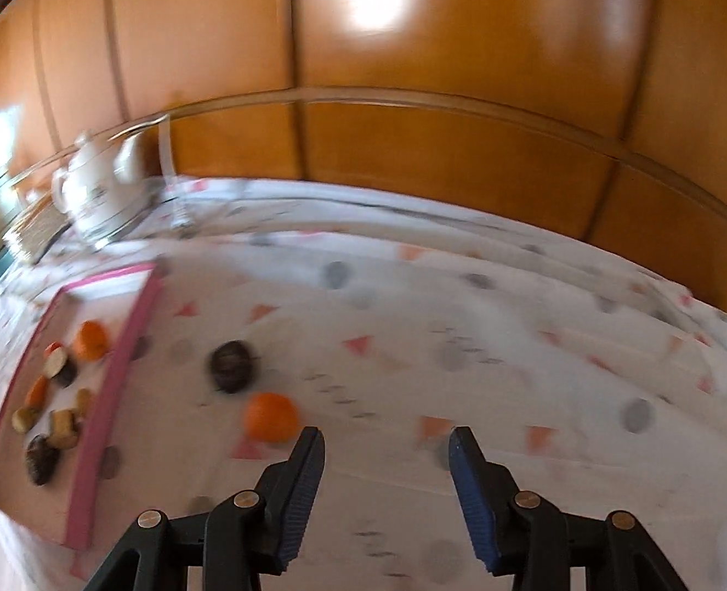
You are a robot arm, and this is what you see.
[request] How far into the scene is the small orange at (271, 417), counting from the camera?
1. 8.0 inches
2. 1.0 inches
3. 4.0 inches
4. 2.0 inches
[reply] 1. 8.0 inches
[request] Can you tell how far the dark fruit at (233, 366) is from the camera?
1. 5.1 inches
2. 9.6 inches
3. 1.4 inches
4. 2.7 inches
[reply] 2. 9.6 inches
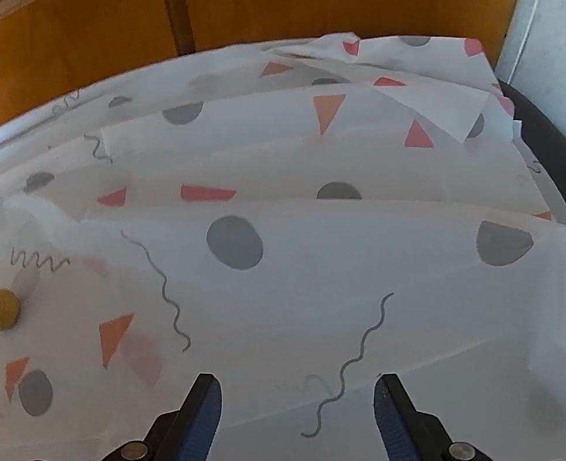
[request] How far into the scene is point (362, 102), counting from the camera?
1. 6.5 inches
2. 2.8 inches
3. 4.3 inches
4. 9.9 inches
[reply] 4. 9.9 inches
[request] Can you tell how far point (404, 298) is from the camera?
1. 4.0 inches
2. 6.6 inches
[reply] 2. 6.6 inches
